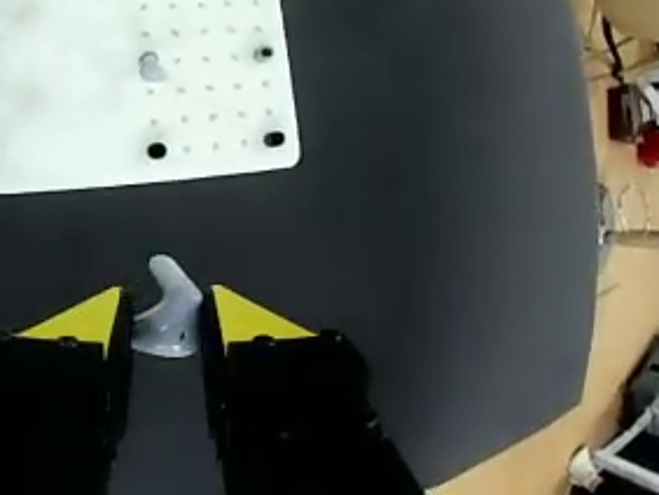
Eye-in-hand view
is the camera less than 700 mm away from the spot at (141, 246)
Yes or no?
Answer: Yes
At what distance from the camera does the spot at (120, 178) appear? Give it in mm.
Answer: 293 mm
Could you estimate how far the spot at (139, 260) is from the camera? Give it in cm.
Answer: 31 cm
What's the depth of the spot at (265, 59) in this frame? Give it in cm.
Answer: 32 cm
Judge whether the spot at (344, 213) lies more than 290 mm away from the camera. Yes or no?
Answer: Yes
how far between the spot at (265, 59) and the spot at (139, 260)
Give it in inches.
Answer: 6 in
